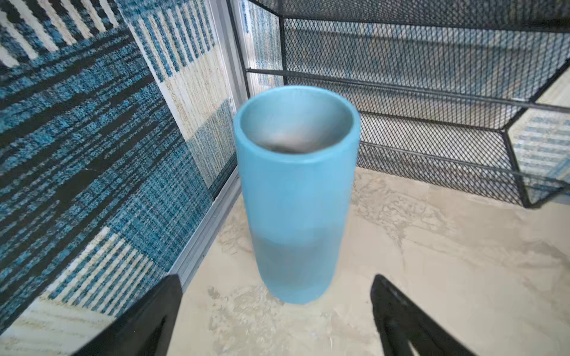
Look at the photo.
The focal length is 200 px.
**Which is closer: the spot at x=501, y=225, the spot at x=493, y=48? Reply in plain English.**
Between the spot at x=493, y=48 and the spot at x=501, y=225, the nearer to the camera turns out to be the spot at x=493, y=48.

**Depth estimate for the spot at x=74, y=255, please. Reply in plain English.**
The z-distance from the camera to the spot at x=74, y=255 is 20.7 cm.

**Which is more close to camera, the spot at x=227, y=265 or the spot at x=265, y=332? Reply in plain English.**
Measured from the camera, the closer of the spot at x=227, y=265 and the spot at x=265, y=332 is the spot at x=265, y=332.

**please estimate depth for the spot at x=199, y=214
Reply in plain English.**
The camera's distance to the spot at x=199, y=214 comes out to 39.0 cm.

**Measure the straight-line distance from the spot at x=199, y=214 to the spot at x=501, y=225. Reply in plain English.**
A string stretched from the spot at x=199, y=214 to the spot at x=501, y=225 would measure 47.1 cm.

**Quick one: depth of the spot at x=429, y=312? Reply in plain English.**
The camera's distance to the spot at x=429, y=312 comes out to 21.8 cm.

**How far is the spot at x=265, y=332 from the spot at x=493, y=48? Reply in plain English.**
The direct distance between the spot at x=265, y=332 and the spot at x=493, y=48 works out to 39.0 cm.

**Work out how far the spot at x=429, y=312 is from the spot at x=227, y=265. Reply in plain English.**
The Euclidean distance from the spot at x=429, y=312 to the spot at x=227, y=265 measures 24.2 cm.

